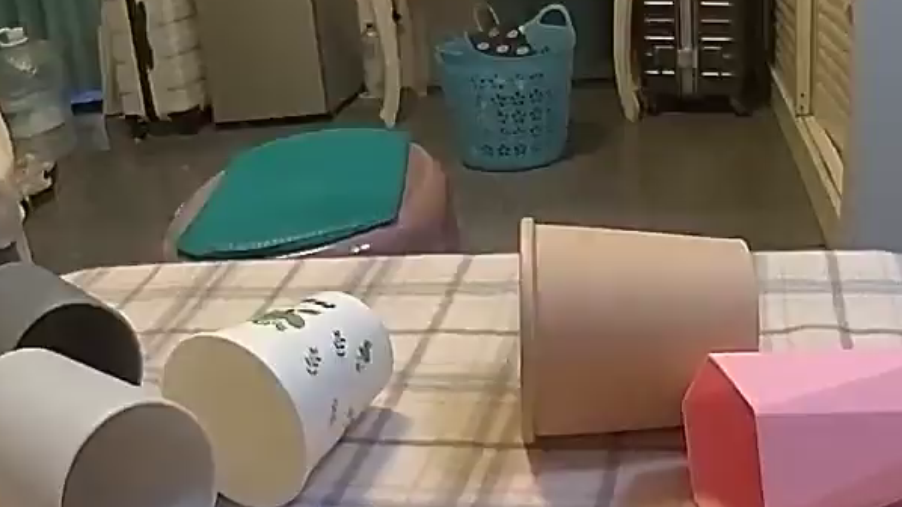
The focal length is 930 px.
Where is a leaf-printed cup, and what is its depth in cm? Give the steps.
Position in the image: (279, 397)
Edges: (252, 319), (326, 454)
Span in pixels = √((326 - 252)² + (454 - 319)²) = 154 px
Actual span ≈ 5.6 cm
Depth = focal length · actual span / span in pixels = 930 · 5.6 / 154 = 33.8 cm
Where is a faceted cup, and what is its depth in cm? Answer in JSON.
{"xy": [822, 448], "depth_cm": 27.9}
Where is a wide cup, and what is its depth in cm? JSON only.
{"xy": [631, 326], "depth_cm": 33.1}
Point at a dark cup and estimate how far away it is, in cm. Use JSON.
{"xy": [44, 326], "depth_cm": 36.1}
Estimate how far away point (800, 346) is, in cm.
42.0
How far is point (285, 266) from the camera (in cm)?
54.9
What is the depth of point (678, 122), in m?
2.47
